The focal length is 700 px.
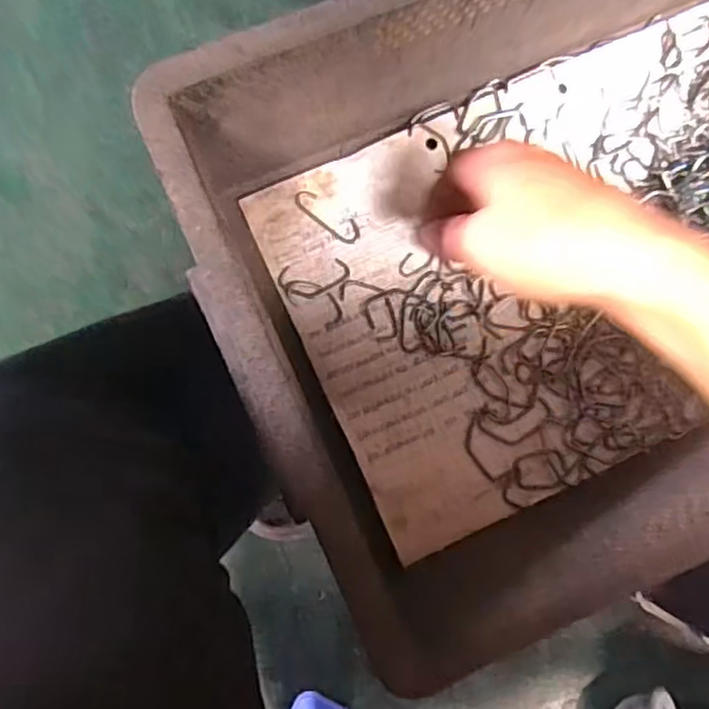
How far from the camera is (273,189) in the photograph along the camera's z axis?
36.3cm

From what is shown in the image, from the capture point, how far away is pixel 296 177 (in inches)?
14.36

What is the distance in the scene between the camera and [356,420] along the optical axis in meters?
0.357

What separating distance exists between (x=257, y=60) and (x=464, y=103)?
0.151 metres

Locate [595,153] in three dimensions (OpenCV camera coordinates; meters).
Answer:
(0.132, -0.110, 0.382)

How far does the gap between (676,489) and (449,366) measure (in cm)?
12.3

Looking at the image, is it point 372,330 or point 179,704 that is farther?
point 372,330

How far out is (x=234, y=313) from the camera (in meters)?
0.251

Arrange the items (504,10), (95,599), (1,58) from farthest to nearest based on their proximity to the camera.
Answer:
(1,58) > (504,10) > (95,599)

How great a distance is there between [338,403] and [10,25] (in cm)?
51.6

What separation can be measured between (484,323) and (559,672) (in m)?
0.406

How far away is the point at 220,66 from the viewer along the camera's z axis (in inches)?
10.17

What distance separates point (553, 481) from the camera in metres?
0.364

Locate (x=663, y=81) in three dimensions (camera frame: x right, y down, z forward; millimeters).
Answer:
(171, -151, 385)

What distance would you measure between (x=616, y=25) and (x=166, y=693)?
378 mm

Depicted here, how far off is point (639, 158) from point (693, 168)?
0.028 m

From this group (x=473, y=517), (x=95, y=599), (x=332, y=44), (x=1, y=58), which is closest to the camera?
(x=95, y=599)

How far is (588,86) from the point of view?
381 mm

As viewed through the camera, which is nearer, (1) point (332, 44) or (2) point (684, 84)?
(1) point (332, 44)

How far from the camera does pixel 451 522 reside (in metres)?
0.356

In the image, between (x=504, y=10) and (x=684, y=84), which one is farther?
(x=684, y=84)

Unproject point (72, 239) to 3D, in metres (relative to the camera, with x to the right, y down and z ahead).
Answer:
(-0.254, -0.103, 0.625)

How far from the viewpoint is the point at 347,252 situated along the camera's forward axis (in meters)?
0.367
